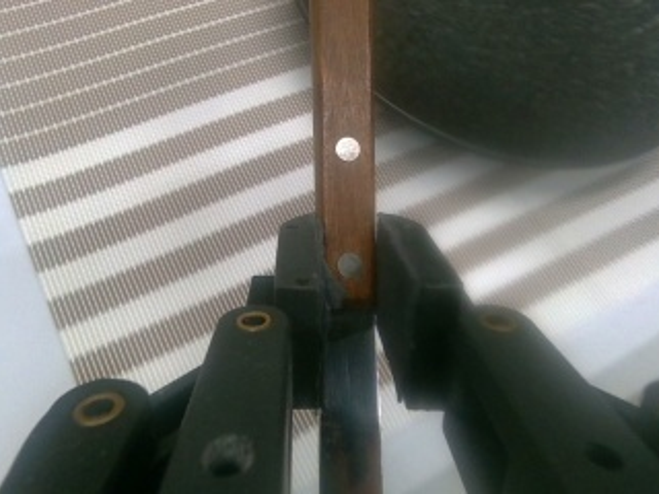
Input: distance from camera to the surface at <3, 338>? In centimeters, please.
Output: It's roughly 14.5 centimeters from the lens.
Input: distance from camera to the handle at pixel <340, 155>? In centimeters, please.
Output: It's roughly 9.5 centimeters from the lens.
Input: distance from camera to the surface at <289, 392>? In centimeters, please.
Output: It's roughly 6.2 centimeters from the lens.
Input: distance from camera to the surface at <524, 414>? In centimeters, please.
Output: It's roughly 5.5 centimeters from the lens.
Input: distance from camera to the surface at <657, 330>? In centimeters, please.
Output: It's roughly 18.7 centimeters from the lens.
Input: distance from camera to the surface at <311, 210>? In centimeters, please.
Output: It's roughly 17.8 centimeters from the lens.
